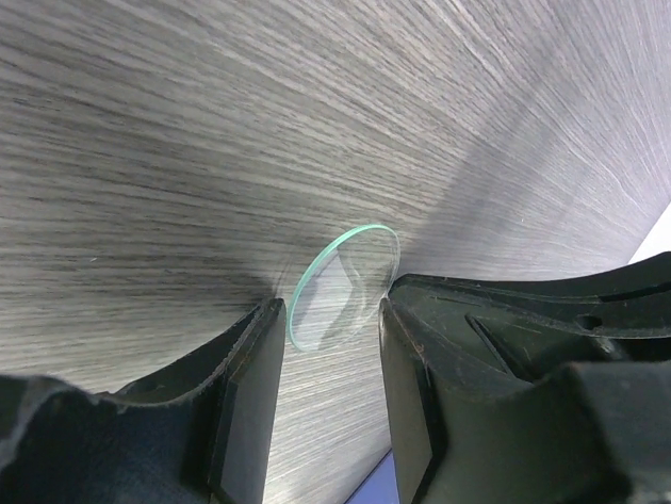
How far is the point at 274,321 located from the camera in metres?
0.126

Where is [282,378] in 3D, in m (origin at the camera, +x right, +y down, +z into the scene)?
(-0.023, 0.055, 0.181)

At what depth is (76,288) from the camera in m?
0.101

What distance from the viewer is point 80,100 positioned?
0.272ft

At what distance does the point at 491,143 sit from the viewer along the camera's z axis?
19.8 centimetres

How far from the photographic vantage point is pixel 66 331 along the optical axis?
0.105 m

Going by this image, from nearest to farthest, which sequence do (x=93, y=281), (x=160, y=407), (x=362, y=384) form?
(x=160, y=407), (x=93, y=281), (x=362, y=384)

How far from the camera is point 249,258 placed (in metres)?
0.133

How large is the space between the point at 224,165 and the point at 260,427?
6.9 cm

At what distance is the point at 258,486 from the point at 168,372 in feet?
0.148

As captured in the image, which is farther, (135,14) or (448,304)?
(448,304)

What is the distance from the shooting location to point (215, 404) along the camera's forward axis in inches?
2.60

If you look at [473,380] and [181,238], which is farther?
[181,238]

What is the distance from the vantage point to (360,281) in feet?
0.597

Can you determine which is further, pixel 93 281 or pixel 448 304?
pixel 448 304

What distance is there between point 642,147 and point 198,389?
18.26 inches

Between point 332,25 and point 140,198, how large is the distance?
68mm

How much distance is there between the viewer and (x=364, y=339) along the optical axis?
0.696ft

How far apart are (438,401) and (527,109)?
0.602 ft

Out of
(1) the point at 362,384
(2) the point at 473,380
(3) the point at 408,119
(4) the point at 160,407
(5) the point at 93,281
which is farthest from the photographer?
(1) the point at 362,384

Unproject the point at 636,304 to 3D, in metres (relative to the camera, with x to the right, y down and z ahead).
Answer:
(0.116, 0.020, 0.159)

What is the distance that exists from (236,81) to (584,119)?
0.242m

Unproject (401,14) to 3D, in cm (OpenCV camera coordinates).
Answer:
(2.0, -7.1, 12.4)
